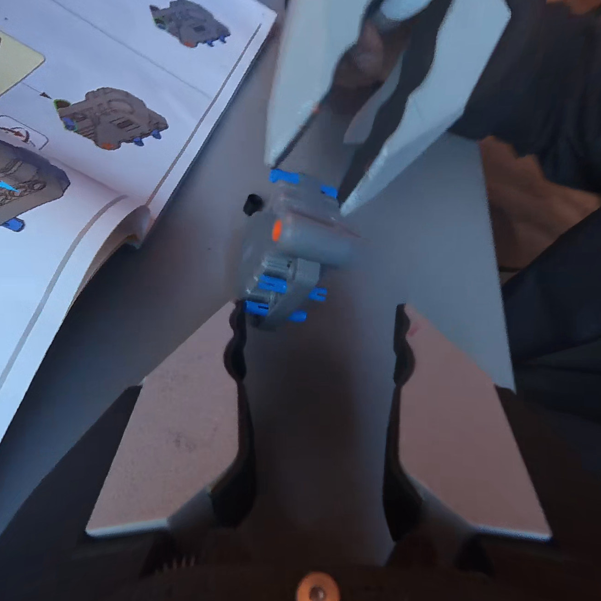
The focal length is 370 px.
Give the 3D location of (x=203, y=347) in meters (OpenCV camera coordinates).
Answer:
(-0.027, 0.014, 0.105)

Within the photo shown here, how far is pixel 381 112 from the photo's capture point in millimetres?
143

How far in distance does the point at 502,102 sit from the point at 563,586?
0.33m

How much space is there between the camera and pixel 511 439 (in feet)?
0.24

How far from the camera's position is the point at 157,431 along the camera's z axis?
3.08 inches

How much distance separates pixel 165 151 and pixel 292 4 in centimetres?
8.4

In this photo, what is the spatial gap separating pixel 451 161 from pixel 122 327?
27.1 centimetres

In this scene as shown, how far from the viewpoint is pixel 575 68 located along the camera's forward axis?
1.020 ft

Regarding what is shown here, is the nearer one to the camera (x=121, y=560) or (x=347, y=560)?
(x=121, y=560)

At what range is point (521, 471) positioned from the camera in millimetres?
65

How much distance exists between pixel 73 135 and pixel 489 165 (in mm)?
2272

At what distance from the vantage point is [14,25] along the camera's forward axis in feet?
0.58

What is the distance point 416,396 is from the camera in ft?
0.28

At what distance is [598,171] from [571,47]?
0.10 metres

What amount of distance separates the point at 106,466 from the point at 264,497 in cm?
8.0

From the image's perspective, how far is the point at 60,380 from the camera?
0.12 meters

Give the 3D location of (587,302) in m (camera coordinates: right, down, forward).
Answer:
(0.207, 0.004, 0.256)

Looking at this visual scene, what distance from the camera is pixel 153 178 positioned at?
0.555 ft

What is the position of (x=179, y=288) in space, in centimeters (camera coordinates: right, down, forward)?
(-5.0, -0.3, 15.7)
